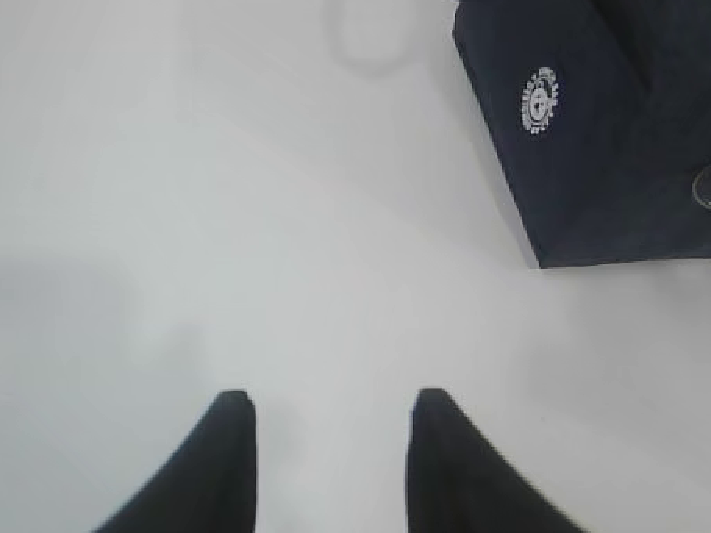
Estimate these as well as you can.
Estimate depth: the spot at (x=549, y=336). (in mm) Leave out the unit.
399

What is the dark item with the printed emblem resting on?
A plain white surface

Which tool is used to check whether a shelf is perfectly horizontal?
A spirit level

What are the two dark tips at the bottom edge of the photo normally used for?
Gripping and picking things up

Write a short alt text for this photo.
Dark fabric item on a white surface

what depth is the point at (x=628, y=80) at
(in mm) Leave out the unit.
327

